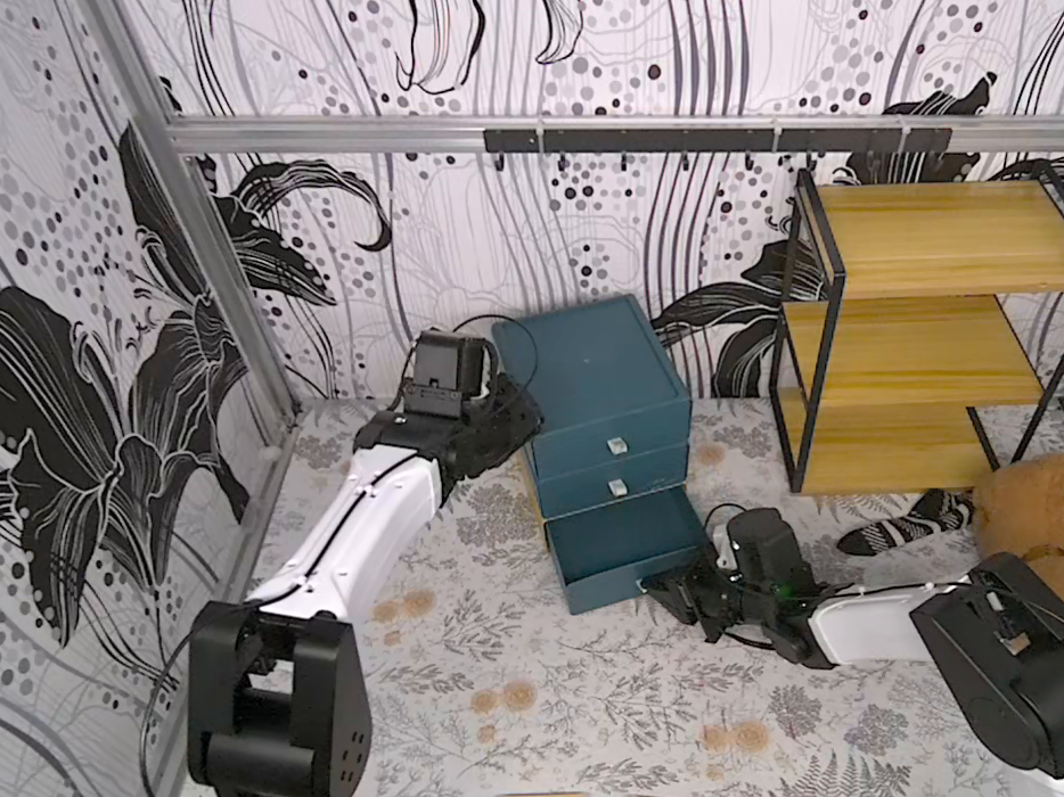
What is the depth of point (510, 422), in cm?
82.4
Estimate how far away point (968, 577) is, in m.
0.616
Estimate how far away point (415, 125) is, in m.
0.936
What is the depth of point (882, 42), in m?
0.885
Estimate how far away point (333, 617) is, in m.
0.506
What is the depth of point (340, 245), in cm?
106.2
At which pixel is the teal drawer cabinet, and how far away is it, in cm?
(607, 412), 92.4 cm
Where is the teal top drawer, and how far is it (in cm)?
(619, 437), 93.8 cm
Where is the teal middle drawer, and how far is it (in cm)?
(572, 491), 97.5 cm
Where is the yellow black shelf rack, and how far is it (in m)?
(926, 331), 1.082 m
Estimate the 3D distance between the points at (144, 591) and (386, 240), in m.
0.508
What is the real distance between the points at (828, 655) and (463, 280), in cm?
68.7
